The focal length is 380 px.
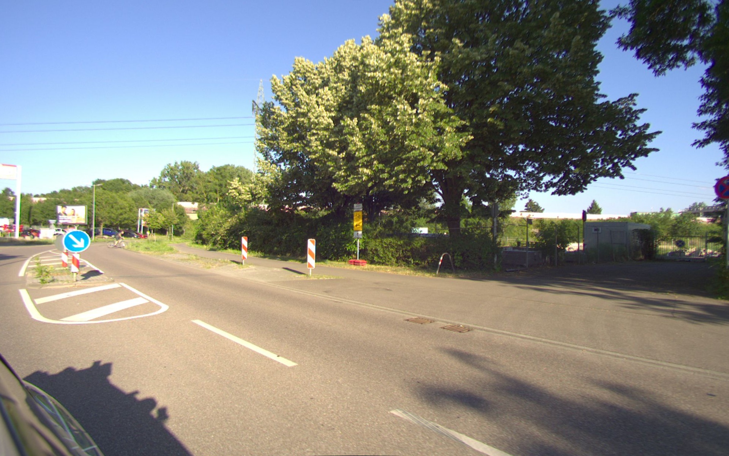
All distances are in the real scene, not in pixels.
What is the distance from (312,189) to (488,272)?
10.9 meters

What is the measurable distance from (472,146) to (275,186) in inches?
421

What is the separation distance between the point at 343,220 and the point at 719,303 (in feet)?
51.1

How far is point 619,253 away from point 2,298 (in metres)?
31.0

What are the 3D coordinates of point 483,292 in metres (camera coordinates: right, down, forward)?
(3.30, 1.67, 10.01)

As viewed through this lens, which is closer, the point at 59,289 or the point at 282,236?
the point at 59,289

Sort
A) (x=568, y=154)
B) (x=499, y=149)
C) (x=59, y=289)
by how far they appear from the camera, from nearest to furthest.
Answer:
(x=59, y=289) < (x=499, y=149) < (x=568, y=154)

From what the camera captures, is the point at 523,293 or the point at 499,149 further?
the point at 499,149

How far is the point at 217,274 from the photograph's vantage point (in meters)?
14.5

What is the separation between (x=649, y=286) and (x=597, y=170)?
17.8 feet

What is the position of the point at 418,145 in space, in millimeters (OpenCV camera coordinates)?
(1843, -2414, 11601)

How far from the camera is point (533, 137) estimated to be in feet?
52.5

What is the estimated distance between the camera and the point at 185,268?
1671 cm

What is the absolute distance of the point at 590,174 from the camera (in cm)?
1667

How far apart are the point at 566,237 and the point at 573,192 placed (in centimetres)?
244

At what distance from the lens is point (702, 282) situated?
38.7 feet

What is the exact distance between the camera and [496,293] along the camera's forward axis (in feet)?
32.5

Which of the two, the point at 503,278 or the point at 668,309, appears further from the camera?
the point at 503,278

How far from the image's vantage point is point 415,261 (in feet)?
55.1

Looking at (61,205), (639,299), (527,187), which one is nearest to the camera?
(639,299)

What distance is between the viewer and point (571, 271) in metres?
15.8

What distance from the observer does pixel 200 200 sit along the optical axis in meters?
74.3

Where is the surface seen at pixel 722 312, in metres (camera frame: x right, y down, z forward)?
(7.09, 1.62, 7.39)
